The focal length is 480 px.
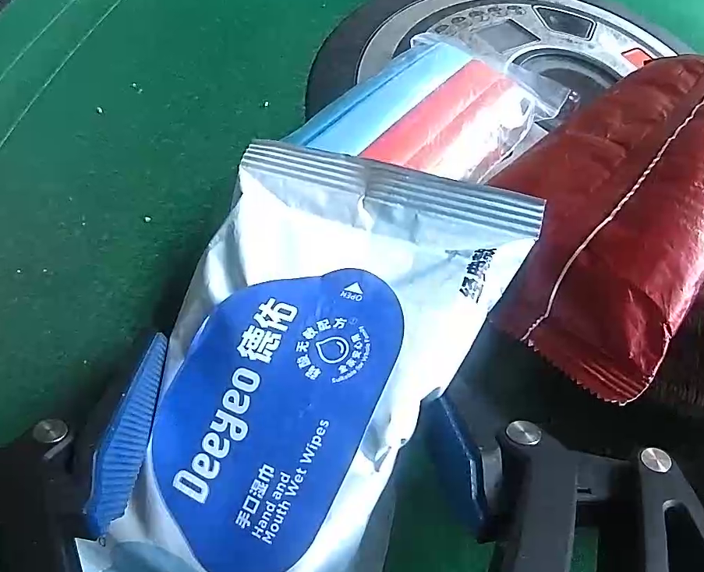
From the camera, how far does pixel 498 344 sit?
0.462 ft

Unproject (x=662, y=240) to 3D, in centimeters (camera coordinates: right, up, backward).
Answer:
(7.4, 0.8, -9.7)

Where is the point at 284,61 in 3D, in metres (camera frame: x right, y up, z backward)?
(-0.030, 0.106, -0.210)

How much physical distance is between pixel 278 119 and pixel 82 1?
21.9 centimetres

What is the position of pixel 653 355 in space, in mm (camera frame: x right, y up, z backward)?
(66, -17, -90)

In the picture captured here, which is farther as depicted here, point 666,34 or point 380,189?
point 666,34

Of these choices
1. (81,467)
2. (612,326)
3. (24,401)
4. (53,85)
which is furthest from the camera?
(53,85)

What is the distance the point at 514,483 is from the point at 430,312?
43 mm

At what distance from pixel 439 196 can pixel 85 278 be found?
0.409 ft

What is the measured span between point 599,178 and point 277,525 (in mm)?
114

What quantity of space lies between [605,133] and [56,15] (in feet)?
1.12

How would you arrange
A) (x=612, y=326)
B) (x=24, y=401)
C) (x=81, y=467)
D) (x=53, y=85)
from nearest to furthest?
(x=81, y=467)
(x=612, y=326)
(x=24, y=401)
(x=53, y=85)

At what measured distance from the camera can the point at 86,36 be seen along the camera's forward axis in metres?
0.23

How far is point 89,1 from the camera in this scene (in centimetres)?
25.9

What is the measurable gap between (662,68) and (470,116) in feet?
0.28

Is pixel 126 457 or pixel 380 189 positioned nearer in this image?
pixel 126 457

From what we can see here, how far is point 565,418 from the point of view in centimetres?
12.9

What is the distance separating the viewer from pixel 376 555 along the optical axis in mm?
93

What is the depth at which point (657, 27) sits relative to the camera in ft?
0.73

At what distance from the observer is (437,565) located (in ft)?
0.37

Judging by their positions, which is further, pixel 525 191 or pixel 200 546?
pixel 525 191

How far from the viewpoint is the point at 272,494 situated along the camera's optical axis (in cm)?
9.0

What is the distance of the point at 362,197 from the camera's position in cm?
11.8
